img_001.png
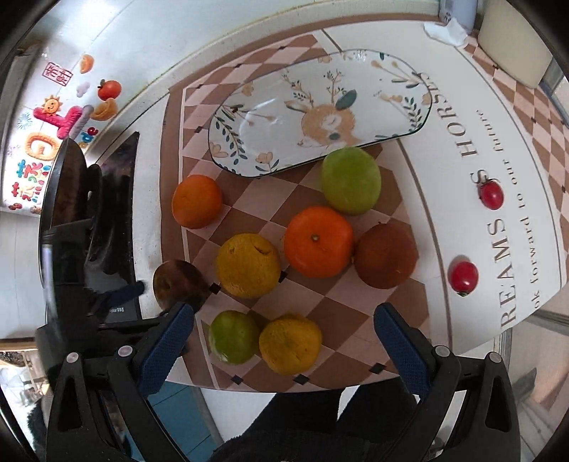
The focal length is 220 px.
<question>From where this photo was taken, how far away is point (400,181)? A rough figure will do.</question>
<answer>I'd say 20 cm.</answer>
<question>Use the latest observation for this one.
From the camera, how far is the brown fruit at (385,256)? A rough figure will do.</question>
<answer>Roughly 16 cm from the viewpoint.</answer>
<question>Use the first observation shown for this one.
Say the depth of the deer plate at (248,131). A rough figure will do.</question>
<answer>It's roughly 26 cm from the lens.</answer>
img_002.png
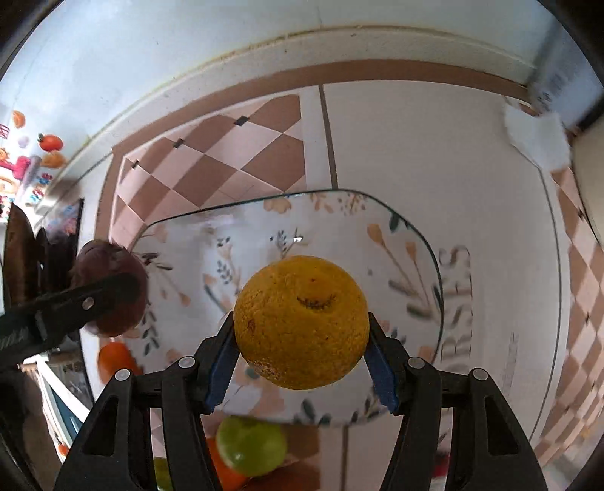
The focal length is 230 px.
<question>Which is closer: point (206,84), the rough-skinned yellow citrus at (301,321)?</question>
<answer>That would be the rough-skinned yellow citrus at (301,321).</answer>
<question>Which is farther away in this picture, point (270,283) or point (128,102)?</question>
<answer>Point (128,102) is deeper.</answer>
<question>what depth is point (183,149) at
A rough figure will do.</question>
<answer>22 cm, roughly.</answer>
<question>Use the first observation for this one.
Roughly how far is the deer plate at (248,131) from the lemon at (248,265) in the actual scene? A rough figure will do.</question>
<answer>18 cm</answer>
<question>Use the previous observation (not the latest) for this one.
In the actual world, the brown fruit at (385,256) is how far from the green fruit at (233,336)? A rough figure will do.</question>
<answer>16 cm or so.</answer>
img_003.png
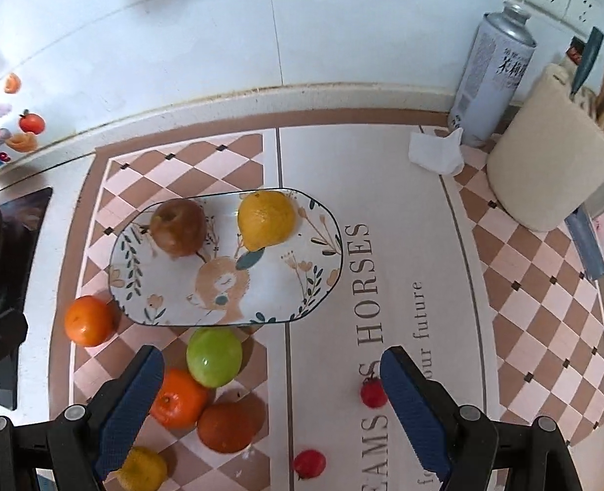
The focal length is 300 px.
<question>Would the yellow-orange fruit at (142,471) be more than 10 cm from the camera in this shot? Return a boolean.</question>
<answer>True</answer>
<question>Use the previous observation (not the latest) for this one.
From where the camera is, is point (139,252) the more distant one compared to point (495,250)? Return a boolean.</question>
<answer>True</answer>
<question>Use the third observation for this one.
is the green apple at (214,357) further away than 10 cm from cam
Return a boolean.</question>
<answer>True</answer>
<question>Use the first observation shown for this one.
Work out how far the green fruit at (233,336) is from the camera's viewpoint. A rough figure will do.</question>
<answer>That's 20 cm.</answer>
